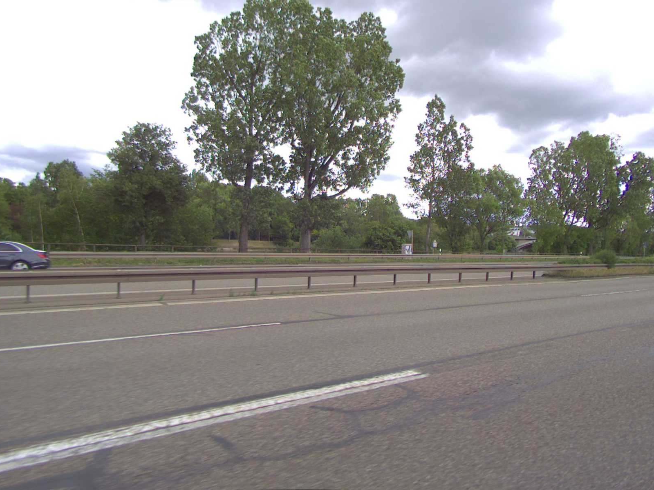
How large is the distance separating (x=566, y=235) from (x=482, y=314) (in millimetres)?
77083

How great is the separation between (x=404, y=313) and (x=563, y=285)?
1149 centimetres

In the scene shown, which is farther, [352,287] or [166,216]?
[166,216]

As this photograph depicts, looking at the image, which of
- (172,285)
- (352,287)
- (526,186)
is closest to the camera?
(172,285)

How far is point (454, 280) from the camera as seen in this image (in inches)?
672

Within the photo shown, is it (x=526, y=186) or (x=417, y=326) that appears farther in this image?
(x=526, y=186)

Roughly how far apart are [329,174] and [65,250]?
26244mm

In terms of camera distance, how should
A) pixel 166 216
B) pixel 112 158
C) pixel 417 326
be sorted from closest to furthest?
pixel 417 326, pixel 112 158, pixel 166 216

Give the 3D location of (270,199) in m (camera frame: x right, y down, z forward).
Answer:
(-5.48, -4.21, 38.45)

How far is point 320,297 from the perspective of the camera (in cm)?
1105

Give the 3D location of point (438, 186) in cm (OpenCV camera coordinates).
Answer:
(1384, -705, 5113)

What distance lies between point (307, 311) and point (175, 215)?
31863 mm

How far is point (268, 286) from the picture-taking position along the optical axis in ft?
42.5

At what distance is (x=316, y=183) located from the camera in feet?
128

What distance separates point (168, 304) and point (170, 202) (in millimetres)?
24606

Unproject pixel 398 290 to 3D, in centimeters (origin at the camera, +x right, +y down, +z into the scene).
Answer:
(232, 142, 1335)

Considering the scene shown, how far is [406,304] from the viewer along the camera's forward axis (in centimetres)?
1022

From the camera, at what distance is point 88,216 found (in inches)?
1296

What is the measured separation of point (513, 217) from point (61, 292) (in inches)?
2587

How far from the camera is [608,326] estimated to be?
8070 millimetres

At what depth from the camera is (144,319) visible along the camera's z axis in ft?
23.6

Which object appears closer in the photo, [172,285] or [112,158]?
[172,285]

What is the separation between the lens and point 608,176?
71.4 metres
